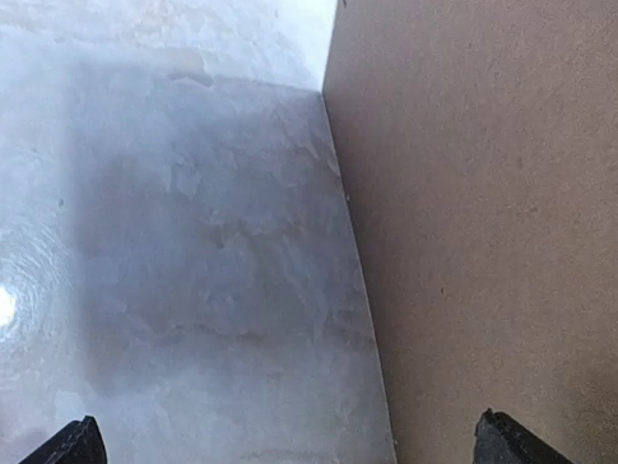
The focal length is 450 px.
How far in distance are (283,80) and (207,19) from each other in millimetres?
70

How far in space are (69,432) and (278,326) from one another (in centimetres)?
16.9

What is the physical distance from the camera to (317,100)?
1.071ft

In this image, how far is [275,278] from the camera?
25.4 cm

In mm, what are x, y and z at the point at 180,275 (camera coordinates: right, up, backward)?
(-63, -22, -216)

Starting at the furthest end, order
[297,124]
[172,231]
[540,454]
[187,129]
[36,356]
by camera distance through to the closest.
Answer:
[297,124]
[187,129]
[172,231]
[36,356]
[540,454]

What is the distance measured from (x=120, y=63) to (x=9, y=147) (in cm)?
8.3

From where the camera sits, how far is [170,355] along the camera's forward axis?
200 mm

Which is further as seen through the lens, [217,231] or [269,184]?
[269,184]

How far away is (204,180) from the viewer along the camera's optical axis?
24.2cm

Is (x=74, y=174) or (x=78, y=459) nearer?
(x=78, y=459)

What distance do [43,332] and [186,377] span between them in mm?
71

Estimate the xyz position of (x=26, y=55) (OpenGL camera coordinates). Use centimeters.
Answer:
(-14.5, 9.1, -18.8)

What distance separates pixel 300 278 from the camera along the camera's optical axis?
0.266m

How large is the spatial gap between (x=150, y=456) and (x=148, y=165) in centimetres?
14.4

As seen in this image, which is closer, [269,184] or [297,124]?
[269,184]

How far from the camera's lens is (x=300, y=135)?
302 millimetres

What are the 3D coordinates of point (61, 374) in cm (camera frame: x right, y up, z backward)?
(-10.4, -6.1, -16.5)

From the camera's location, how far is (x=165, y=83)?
0.793ft

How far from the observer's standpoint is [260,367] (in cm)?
23.1

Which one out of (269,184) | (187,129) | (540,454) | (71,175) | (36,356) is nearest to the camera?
(540,454)

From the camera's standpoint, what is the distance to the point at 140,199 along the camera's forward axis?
213mm

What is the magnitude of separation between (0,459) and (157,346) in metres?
0.090
